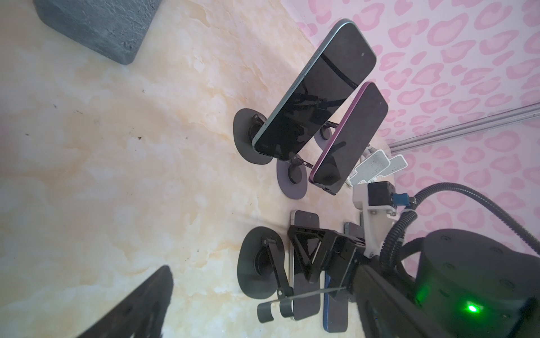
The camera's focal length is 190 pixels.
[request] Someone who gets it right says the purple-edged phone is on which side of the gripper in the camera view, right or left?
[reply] Right.
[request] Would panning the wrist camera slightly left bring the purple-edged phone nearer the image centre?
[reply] No.
